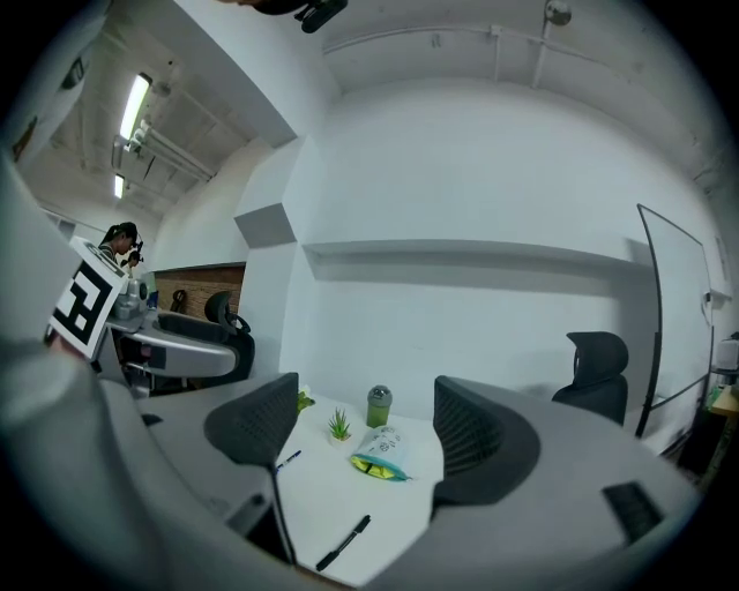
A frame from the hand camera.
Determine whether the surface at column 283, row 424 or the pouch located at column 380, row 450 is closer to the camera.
It looks like the surface at column 283, row 424 is nearer.
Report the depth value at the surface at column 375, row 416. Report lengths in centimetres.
Looks like 52.8 cm.
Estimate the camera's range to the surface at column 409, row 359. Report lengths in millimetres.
Around 739 mm.
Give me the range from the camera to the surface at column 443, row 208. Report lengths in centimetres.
About 63.9 cm.
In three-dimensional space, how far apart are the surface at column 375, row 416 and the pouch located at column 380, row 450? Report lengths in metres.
Estimated: 0.172 m.
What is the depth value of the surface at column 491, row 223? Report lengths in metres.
Close to 0.571 m.
